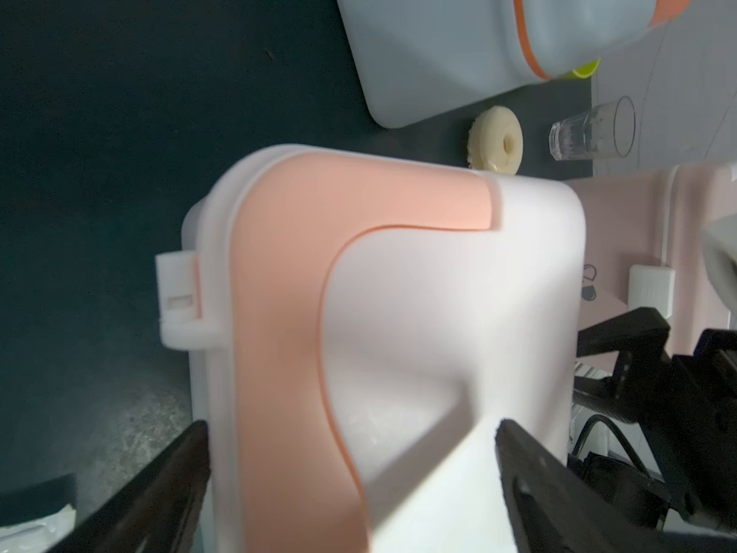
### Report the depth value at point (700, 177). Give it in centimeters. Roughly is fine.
about 28 cm

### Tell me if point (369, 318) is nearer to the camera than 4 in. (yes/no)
yes

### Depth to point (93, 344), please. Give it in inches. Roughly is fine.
about 6 in

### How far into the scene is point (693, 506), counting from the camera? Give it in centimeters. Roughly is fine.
about 16 cm

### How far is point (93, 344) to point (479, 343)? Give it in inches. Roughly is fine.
about 8 in

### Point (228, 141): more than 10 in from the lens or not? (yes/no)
no

